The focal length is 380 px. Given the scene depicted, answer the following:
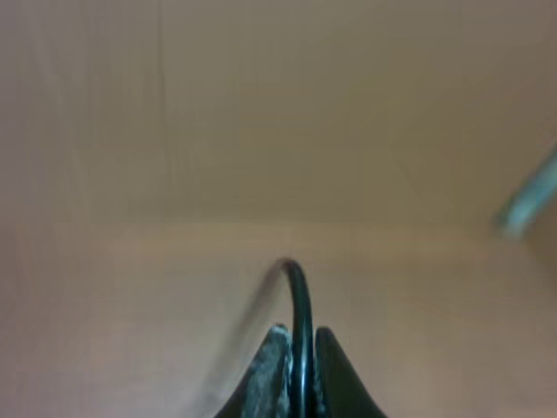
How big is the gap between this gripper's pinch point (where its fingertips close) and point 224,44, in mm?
470

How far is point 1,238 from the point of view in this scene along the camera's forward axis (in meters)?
0.65

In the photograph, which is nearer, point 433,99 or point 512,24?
point 512,24

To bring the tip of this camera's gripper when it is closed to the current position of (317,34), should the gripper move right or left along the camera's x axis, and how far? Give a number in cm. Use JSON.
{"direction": "right", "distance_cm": 4.3}

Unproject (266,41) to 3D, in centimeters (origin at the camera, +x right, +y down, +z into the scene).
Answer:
(-1.5, -21.7, 48.7)

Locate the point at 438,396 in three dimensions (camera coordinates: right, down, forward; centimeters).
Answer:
(23.8, 27.9, 54.0)

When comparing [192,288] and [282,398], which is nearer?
[282,398]

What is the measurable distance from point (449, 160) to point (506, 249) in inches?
9.60

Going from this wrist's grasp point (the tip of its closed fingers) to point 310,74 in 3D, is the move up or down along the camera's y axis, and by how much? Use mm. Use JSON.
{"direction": "up", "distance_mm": 223}

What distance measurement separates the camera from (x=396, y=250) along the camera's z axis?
0.71 meters

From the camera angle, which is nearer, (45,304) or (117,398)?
(117,398)

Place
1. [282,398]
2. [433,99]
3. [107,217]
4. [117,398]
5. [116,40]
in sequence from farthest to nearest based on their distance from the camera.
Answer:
[107,217], [433,99], [117,398], [116,40], [282,398]

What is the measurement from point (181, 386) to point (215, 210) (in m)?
0.31

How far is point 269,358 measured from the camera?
74mm

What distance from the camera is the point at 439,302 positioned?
64.6 cm

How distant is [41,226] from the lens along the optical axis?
2.206 feet

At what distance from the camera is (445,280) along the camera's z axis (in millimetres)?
677

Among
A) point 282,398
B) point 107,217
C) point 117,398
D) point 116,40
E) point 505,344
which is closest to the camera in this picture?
point 282,398

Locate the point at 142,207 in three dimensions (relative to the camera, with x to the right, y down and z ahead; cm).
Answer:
(-24.3, -0.3, 69.9)

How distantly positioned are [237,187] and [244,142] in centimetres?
10.2

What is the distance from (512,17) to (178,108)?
0.48 m

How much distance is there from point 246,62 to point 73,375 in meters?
0.48

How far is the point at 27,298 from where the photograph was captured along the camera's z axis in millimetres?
587

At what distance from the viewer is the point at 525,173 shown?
28.00 inches

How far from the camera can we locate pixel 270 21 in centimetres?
46.8

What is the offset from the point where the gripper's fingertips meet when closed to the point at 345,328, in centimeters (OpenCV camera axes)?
(10.1, 15.7, 50.5)

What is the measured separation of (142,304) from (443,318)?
496 mm
